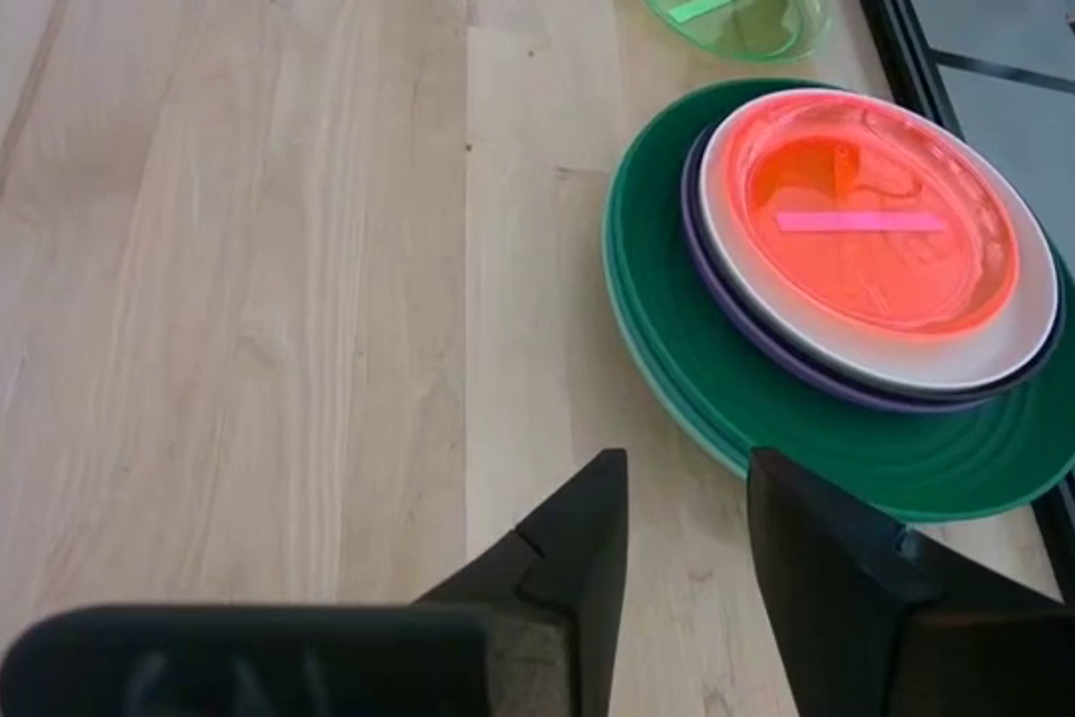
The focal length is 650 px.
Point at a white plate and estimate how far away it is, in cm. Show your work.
Position in the image: (958, 365)
Endpoints: (705, 156), (1049, 328)
Size in the image = √((1049 - 705)² + (328 - 156)²) = 385 px
Physical size ≈ 18.0 cm
Distance from the camera = focal length · physical size / size in the image = 650 · 18.0 / 385 = 30.4 cm
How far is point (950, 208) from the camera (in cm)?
34.2
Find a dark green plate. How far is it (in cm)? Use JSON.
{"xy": [958, 467], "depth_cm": 28.2}
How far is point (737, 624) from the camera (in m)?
0.28
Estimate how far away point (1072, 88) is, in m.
2.32
